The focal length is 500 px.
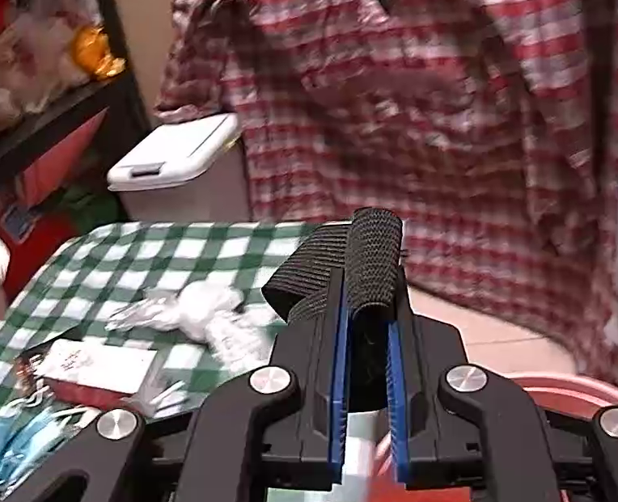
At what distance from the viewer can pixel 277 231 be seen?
601 mm

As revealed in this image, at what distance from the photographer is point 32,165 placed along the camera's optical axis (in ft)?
2.310

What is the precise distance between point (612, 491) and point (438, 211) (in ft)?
2.576

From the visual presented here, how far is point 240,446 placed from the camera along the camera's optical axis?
0.070 meters

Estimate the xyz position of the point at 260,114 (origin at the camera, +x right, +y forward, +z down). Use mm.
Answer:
(-91, 892, -249)

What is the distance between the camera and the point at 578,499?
65mm

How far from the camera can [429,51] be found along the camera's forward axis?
62.7cm

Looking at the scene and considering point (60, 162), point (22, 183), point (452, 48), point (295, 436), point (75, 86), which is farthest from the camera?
point (75, 86)

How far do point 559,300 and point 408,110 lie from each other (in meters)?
0.371

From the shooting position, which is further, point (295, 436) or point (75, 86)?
point (75, 86)

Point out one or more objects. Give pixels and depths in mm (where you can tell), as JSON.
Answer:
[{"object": "blue face mask", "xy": [22, 439], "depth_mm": 371}, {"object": "red bin", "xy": [608, 399]}, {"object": "folded black ribbed strap", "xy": [373, 260]}]

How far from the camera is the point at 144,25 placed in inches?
34.02

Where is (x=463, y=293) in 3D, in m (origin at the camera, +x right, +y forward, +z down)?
(0.264, 0.829, 0.079)

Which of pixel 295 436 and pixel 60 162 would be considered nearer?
pixel 295 436

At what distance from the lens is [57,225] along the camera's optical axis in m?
0.835

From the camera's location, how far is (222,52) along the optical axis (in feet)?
2.756

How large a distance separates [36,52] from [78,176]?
26.4 cm

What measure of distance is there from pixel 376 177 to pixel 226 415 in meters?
0.830
